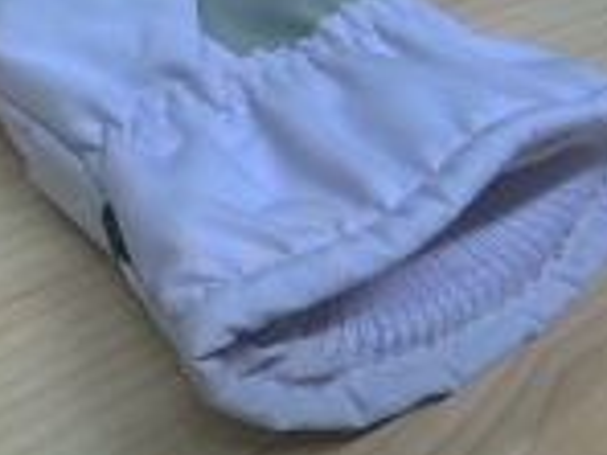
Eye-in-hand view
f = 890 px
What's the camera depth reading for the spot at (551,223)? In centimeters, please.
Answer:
17.7
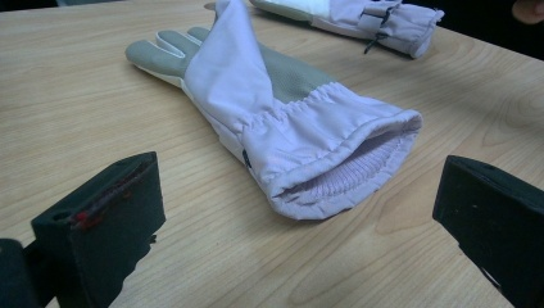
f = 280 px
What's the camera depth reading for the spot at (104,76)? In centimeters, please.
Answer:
24.6
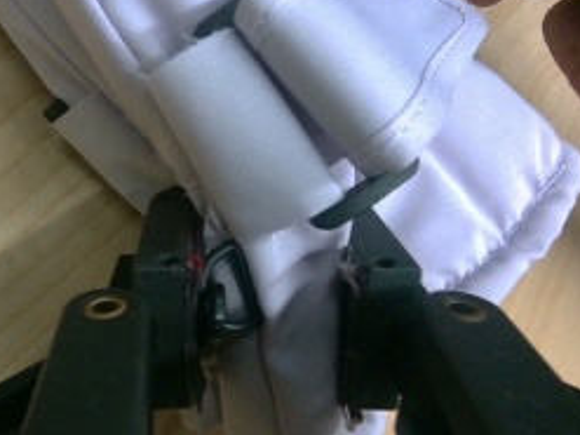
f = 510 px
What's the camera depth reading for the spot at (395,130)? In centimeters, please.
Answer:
7.5
